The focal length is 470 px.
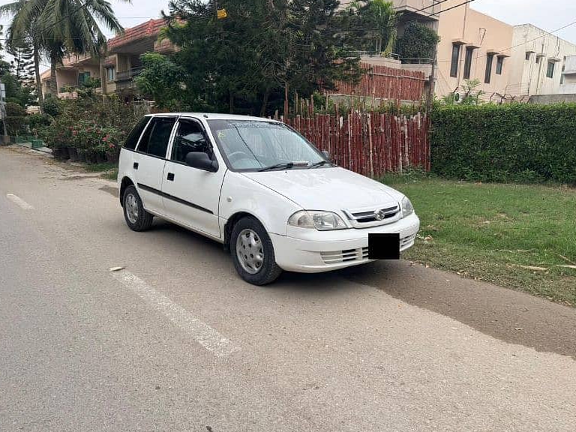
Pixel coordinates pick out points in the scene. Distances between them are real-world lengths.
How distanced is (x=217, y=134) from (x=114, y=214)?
12.5 ft

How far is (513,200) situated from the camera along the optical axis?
27.4ft

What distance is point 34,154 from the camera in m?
22.4

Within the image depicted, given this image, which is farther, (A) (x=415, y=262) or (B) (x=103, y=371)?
(A) (x=415, y=262)

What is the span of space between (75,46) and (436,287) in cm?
2761

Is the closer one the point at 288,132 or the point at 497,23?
the point at 288,132

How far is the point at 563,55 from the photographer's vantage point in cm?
3524

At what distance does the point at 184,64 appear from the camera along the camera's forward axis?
36.0 feet

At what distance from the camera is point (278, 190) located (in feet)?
15.0

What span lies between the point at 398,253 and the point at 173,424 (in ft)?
8.91

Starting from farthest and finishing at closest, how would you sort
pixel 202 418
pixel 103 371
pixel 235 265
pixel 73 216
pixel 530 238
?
pixel 73 216 → pixel 530 238 → pixel 235 265 → pixel 103 371 → pixel 202 418

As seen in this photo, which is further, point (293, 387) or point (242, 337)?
point (242, 337)

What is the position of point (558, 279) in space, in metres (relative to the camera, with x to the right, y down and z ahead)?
(2.79, 0.65, 4.88)

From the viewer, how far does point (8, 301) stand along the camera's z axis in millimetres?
4390

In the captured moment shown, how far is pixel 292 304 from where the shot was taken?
4.34 meters

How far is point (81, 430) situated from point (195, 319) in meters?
1.45

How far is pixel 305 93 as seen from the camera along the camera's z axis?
1143 centimetres

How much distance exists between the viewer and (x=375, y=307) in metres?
4.33

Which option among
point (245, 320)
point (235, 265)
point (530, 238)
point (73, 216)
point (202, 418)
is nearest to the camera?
point (202, 418)

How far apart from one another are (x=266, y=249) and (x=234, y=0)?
7147mm

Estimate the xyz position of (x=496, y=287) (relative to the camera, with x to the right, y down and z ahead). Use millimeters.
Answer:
(2113, 725, 4785)

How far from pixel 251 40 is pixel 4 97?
2716 centimetres

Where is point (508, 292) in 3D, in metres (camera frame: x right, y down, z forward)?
(2.16, 0.76, 4.65)
